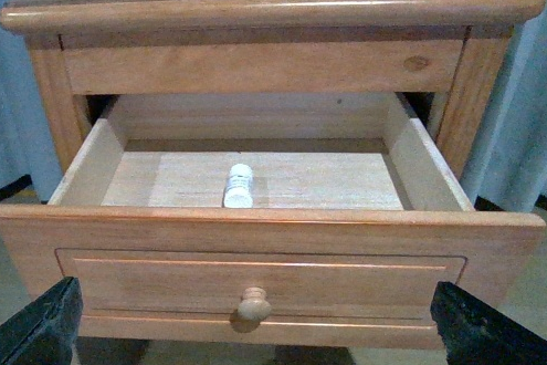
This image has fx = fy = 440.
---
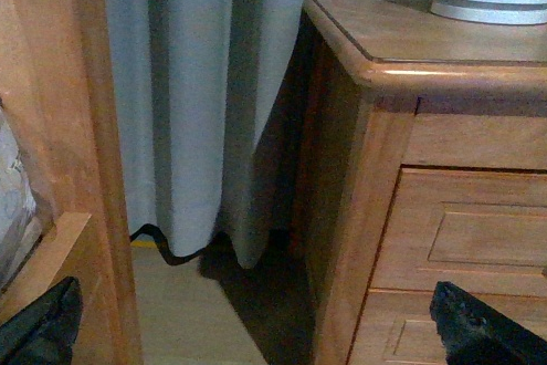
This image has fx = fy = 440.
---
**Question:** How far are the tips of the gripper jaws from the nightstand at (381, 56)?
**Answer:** around 29.8 cm

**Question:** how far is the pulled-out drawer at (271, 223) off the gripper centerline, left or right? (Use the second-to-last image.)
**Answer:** right 2.7 cm

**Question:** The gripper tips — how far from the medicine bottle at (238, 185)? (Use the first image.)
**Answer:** around 32.2 cm

